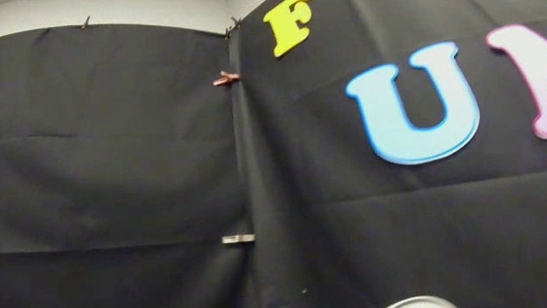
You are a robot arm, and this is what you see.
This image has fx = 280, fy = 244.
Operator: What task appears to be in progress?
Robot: No clear task is visible.
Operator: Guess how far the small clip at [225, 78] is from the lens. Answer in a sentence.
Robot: I'd say 1.262 m.
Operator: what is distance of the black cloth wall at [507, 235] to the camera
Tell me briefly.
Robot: Around 0.423 m.
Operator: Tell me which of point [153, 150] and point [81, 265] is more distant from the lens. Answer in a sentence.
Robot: Point [153, 150] lies farther out.
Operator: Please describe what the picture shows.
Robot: The picture shows black fabric hung along the walls and fastened with small clips, with large colourful letters attached to it on the right and a pale wall visible above.
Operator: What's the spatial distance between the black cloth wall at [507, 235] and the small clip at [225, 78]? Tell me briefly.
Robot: 1.230 m or so.
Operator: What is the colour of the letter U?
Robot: The letter U is light blue.
